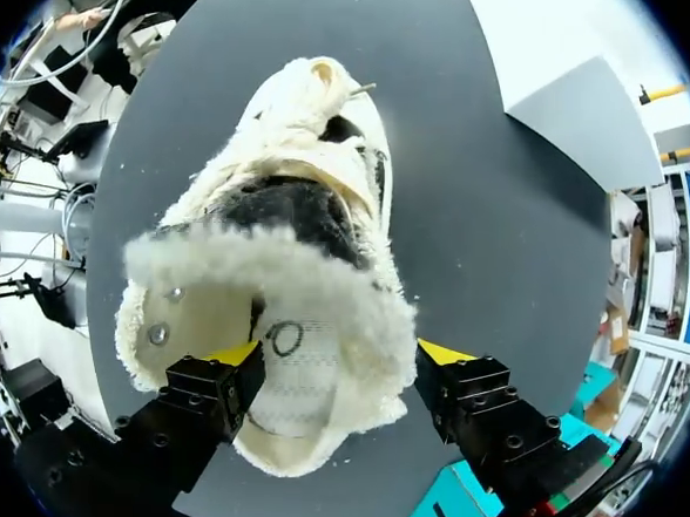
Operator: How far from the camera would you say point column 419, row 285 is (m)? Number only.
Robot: 0.172
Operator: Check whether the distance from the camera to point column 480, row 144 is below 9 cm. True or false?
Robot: False.
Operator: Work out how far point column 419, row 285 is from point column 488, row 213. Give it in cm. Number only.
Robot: 8.8
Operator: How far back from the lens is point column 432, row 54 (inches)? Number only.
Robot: 6.7
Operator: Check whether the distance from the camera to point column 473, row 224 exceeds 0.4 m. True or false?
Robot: False.
